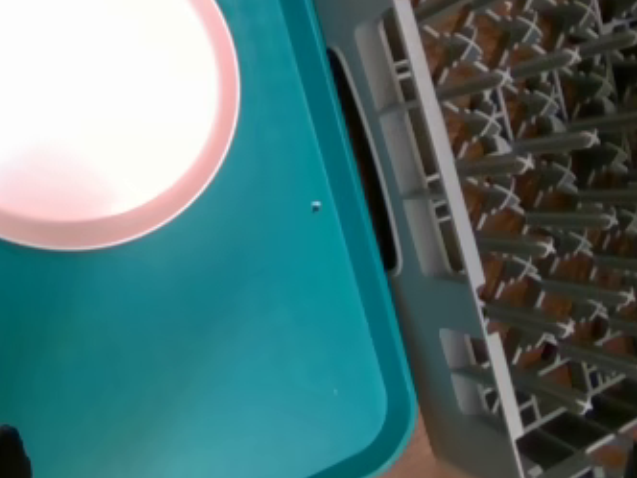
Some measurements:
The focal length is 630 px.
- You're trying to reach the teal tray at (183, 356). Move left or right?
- left
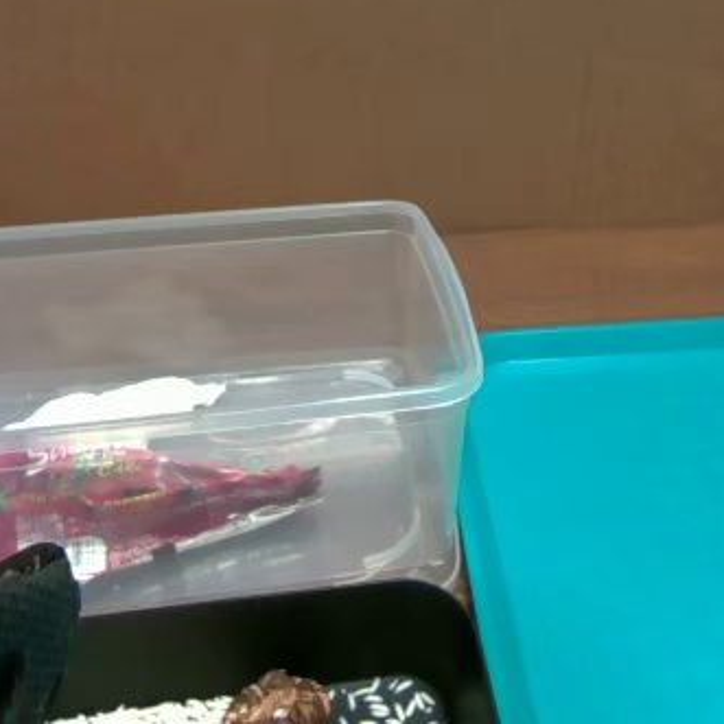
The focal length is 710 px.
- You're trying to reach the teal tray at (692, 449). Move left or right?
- right
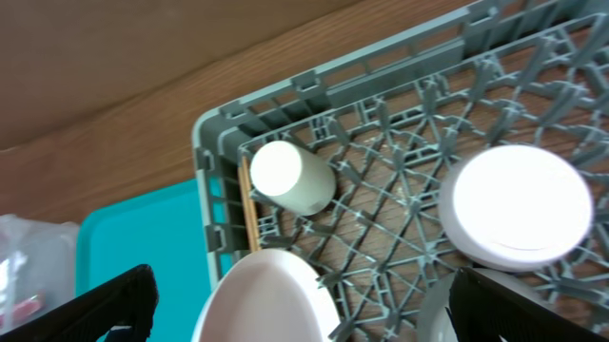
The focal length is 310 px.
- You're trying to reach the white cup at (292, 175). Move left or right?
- left
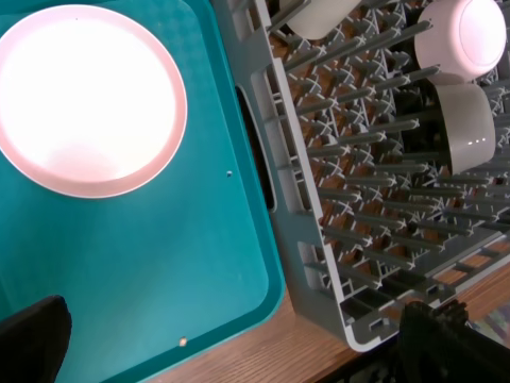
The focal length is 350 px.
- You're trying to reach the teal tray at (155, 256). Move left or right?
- left
